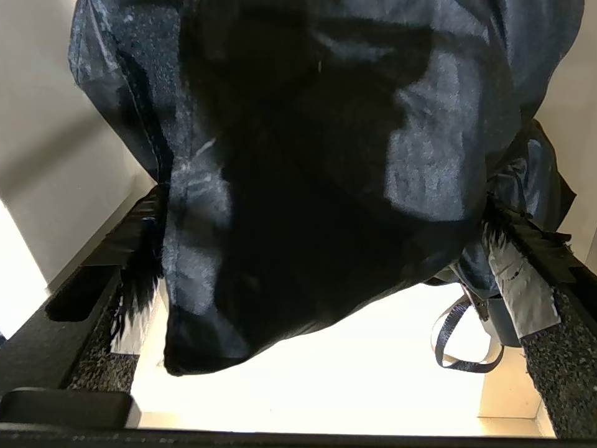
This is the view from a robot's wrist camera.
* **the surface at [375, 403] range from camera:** 286 millimeters
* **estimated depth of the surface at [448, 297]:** 232 millimeters
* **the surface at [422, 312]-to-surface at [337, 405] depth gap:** 49 millimeters
